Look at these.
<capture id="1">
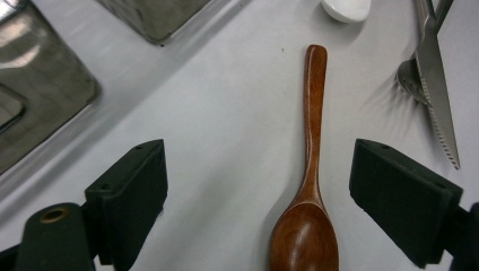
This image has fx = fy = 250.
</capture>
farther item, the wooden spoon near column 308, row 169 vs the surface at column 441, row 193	the wooden spoon near column 308, row 169
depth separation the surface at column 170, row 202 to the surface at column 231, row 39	3.7 centimeters
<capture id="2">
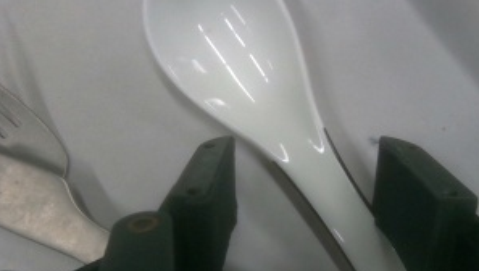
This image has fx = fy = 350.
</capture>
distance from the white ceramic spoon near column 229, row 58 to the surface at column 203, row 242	6.1 centimeters
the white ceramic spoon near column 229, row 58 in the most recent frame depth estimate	11.1 centimeters
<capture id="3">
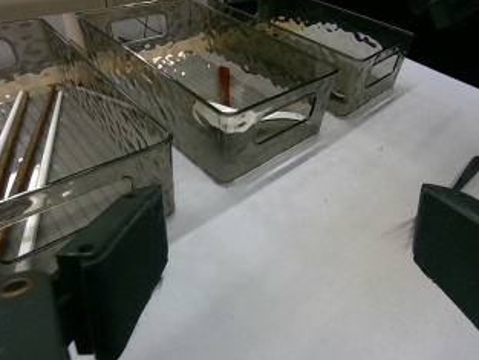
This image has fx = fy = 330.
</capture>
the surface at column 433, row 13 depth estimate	25.0 centimeters
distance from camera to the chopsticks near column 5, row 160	30.1 centimeters
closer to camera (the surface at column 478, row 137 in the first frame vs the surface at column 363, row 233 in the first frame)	the surface at column 363, row 233 in the first frame
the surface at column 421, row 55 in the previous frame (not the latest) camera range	11.5 centimeters
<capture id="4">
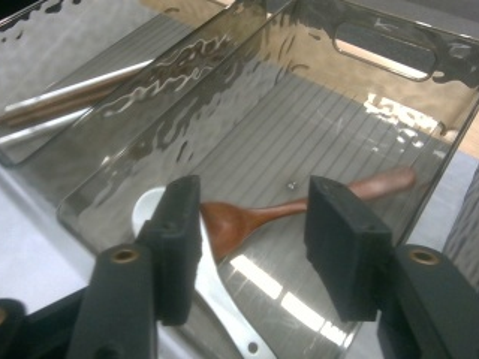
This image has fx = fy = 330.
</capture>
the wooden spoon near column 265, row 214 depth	23.1 centimeters
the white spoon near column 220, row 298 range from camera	19.8 centimeters
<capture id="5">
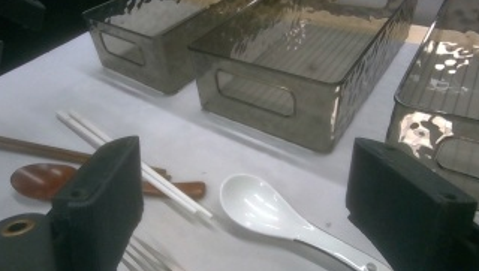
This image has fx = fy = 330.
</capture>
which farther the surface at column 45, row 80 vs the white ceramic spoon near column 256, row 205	the surface at column 45, row 80
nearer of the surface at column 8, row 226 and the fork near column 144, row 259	the surface at column 8, row 226
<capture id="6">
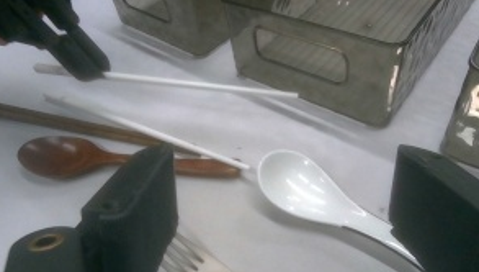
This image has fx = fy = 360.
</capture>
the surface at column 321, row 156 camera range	26.4 centimeters
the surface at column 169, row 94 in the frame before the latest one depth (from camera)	39.1 centimeters
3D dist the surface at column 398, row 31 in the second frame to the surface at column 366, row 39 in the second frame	1.2 centimeters
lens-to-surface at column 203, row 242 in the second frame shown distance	6.9 centimeters
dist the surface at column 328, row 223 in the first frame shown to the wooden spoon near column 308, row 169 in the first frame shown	3.4 centimeters
